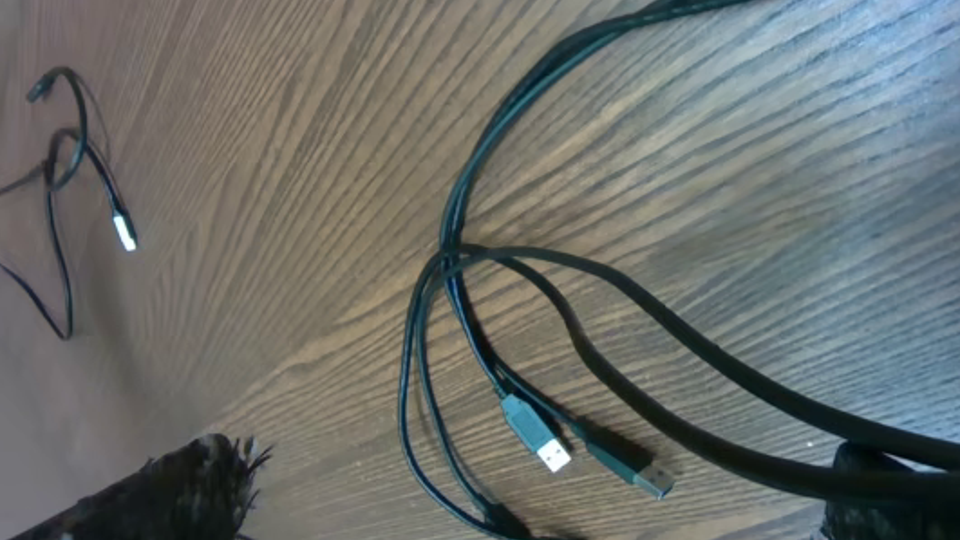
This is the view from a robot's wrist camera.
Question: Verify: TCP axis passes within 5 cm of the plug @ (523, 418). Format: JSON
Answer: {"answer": false}

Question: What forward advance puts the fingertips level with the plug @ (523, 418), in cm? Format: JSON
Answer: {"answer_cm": 14.8}

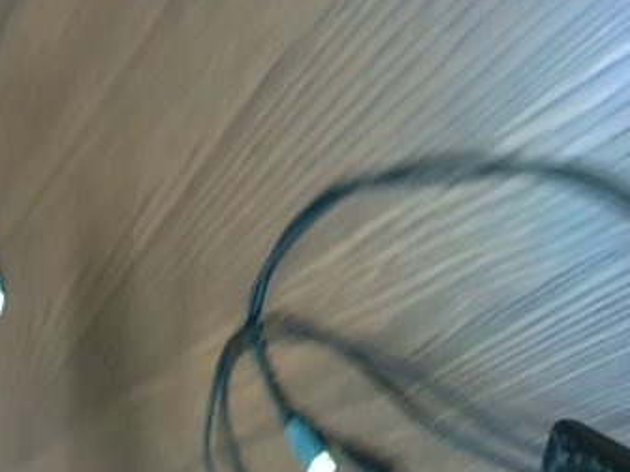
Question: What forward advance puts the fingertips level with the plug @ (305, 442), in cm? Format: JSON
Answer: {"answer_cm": 23.4}

